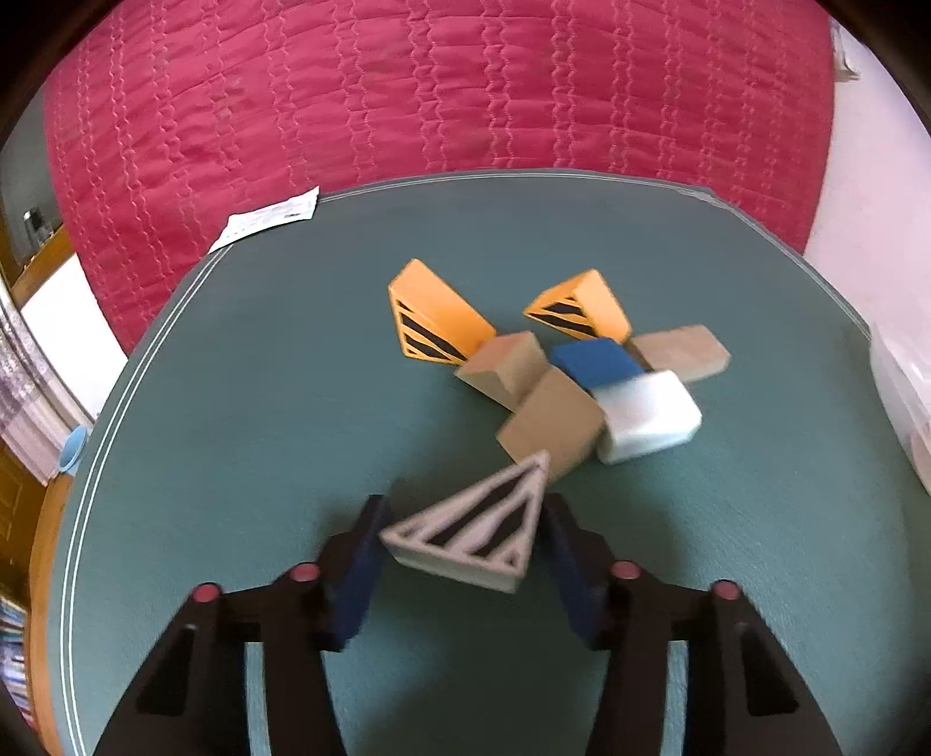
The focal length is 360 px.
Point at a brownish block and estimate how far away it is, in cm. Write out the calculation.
Location: (509, 366)
Edges: (483, 392), (532, 334)
Size in the image = √((532 − 483)² + (392 − 334)²) = 76 px
True size ≈ 3.4 cm
Depth = focal length × true size ÷ size in the image = 360 × 3.4 ÷ 76 = 16.1 cm
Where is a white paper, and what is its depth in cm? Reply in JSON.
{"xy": [298, 208], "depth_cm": 36.6}
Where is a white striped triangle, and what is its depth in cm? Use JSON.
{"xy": [476, 537], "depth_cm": 9.6}
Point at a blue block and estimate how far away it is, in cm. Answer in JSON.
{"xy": [593, 363], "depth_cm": 13.6}
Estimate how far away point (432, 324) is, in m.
0.161
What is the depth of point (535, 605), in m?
0.106
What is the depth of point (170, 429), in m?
0.162
